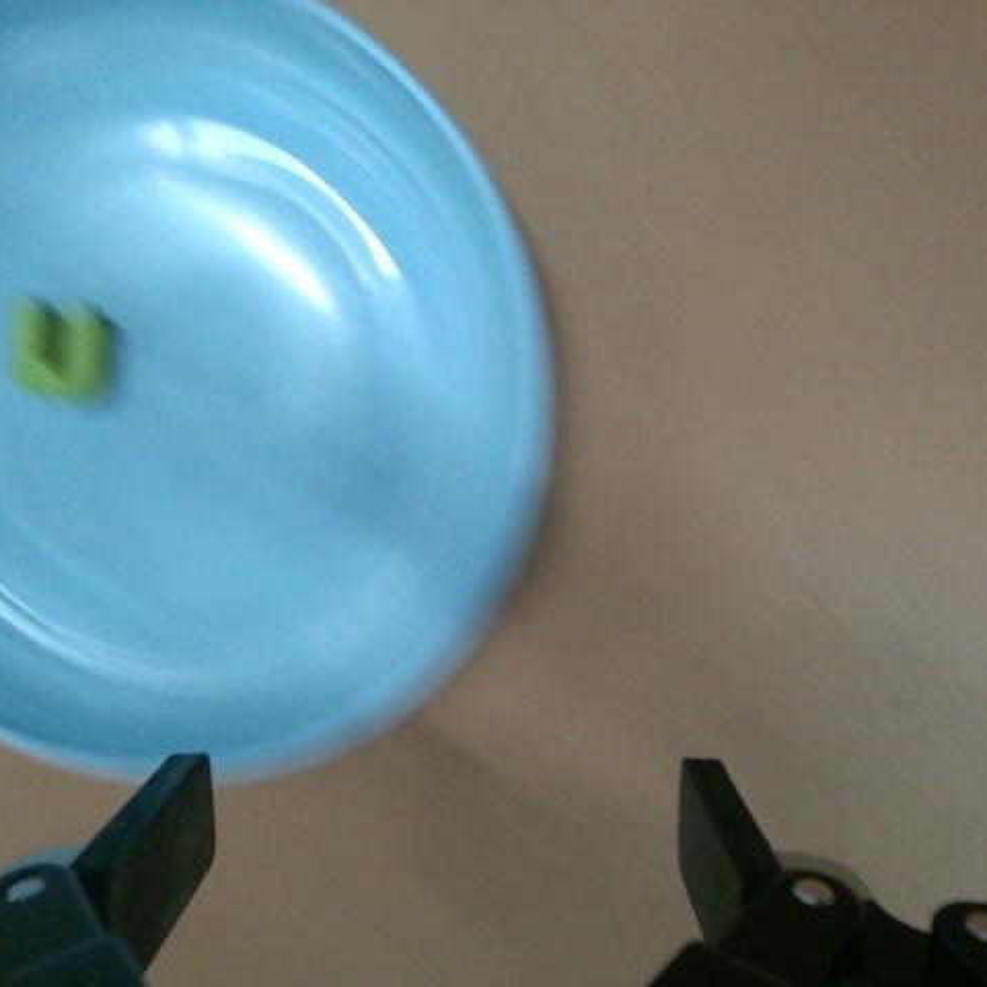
[request] How far are the pincers' tips from the blue plate seen at (449, 247)? No need to be exact. Write numbers in words.
[reply] thirteen centimetres
